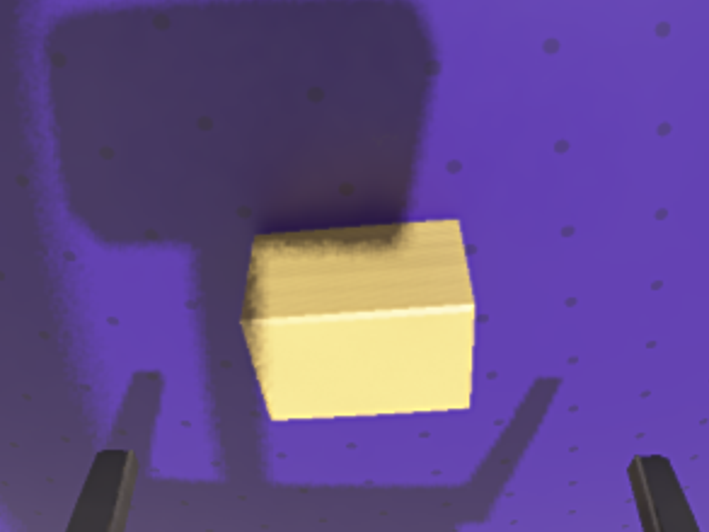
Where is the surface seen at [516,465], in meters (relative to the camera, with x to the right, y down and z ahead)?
(0.054, 0.065, 0.212)

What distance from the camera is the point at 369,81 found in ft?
0.41

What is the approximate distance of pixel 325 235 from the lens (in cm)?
14.5

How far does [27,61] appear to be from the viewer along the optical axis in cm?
11.9

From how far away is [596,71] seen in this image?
12.2 centimetres

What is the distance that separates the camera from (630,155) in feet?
0.44

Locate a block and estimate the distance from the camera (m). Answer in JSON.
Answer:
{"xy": [361, 320], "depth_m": 0.126}

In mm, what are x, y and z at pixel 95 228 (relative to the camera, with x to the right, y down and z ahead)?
(-59, -9, 147)

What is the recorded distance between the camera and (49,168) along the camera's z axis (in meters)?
0.14

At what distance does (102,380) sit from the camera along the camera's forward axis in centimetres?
18.3

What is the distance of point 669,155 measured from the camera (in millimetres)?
134
